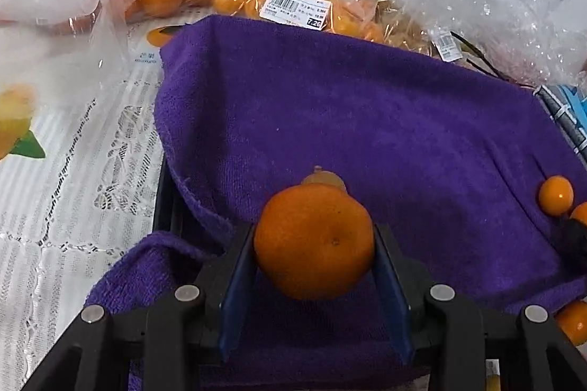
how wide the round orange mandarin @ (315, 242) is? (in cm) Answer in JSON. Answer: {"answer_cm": 3.9}
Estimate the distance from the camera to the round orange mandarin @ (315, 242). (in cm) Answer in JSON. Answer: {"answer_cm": 9.9}
